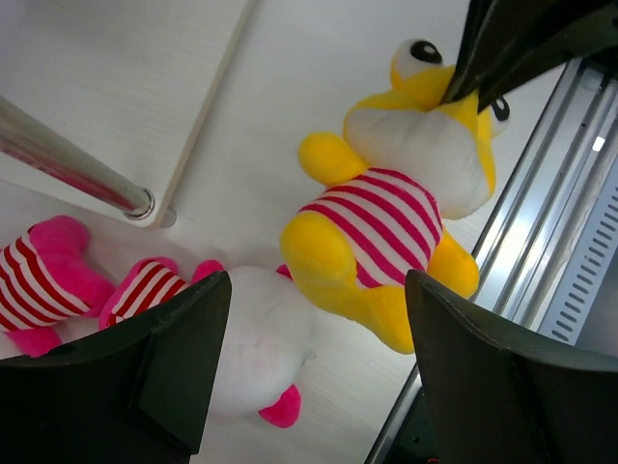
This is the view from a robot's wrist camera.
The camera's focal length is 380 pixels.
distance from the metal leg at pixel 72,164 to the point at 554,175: 454 mm
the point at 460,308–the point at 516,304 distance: 339 mm
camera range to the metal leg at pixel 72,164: 226 mm
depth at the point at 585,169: 415 mm
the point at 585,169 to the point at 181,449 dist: 480 mm
